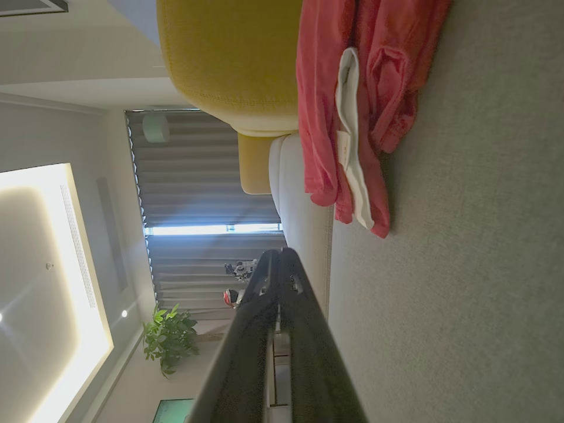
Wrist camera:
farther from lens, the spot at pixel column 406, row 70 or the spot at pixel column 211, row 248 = spot at pixel column 211, row 248
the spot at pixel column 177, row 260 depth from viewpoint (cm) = 409
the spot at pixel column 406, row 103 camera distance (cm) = 21
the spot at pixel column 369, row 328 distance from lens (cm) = 28
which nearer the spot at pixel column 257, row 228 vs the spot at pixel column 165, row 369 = spot at pixel column 165, row 369
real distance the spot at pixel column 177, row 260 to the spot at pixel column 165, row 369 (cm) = 145
